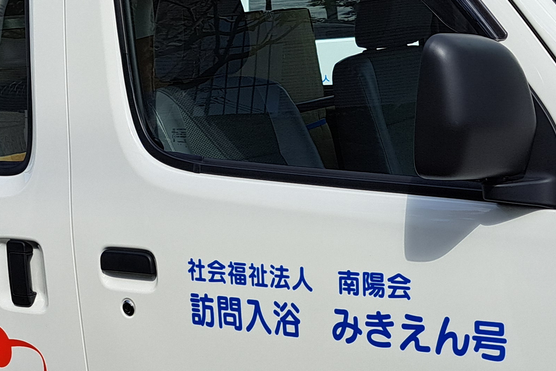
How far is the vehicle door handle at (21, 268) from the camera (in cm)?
220.7
